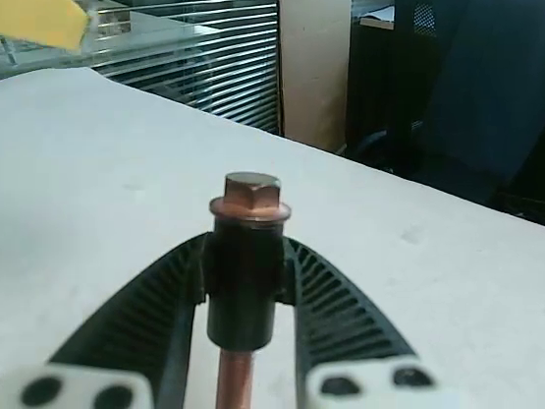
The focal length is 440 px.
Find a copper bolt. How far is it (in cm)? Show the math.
Location: (232, 389)
Edges: (218, 379), (251, 381)
Apparent size = √((251 - 218)² + (381 - 379)²) = 33 px
True size ≈ 1.0 cm
Depth = focal length · true size / apparent size = 440 · 1.0 / 33 = 13.3 cm
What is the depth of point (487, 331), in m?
0.294
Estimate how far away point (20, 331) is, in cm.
26.6
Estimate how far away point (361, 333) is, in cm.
9.1
